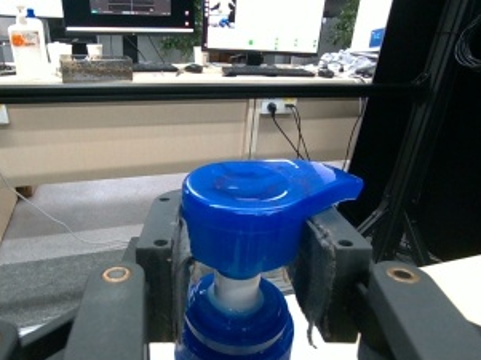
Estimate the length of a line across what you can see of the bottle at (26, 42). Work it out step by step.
Physical span ≈ 10.2 cm
Opposite edges: (12, 45), (42, 40)
Span in pixels = √((42 - 12)² + (45 - 40)²) = 30 px
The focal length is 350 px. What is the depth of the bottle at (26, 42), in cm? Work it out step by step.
Distance = focal length · physical span / span in pixels = 350 · 10.2 / 30 = 119.0 cm
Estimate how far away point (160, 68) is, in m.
1.63
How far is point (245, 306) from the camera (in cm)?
9.5
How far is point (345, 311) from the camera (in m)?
0.08
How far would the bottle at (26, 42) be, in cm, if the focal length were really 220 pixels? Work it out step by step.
Distance = focal length · physical span / span in pixels = 220 · 10.2 / 30 = 74.8 cm
